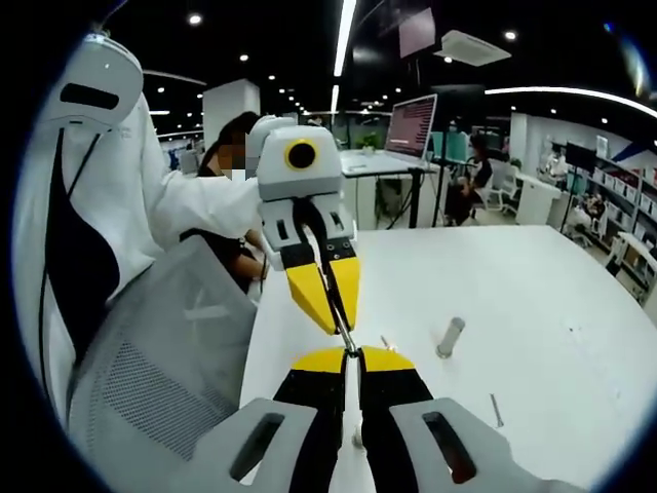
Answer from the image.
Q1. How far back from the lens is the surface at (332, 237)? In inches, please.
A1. 6.5

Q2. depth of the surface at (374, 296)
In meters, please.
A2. 0.382

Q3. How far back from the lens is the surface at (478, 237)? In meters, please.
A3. 0.574

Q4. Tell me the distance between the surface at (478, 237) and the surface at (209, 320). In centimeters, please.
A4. 70.4

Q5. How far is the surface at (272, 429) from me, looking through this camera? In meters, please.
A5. 0.046

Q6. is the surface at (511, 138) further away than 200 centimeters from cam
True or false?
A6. True.

